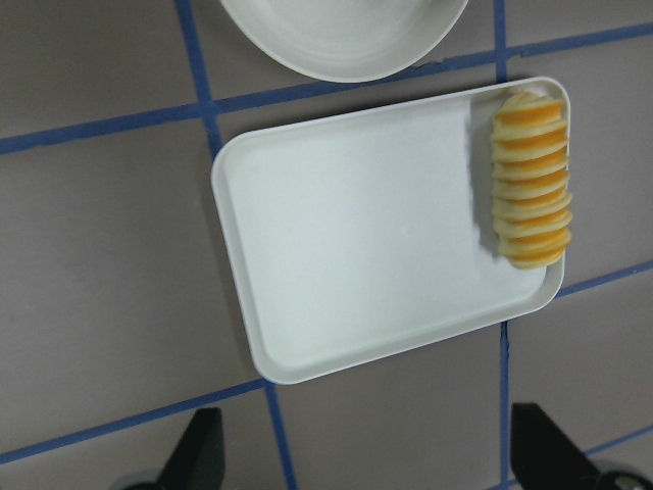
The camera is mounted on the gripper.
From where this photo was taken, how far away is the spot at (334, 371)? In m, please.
~0.432m.
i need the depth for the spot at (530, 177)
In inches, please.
~15.1in.
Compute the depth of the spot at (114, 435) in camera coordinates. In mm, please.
~407mm.
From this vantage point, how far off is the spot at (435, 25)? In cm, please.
~34.5cm.
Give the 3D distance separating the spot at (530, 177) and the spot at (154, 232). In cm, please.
~29.9cm.
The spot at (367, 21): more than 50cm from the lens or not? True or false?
False.
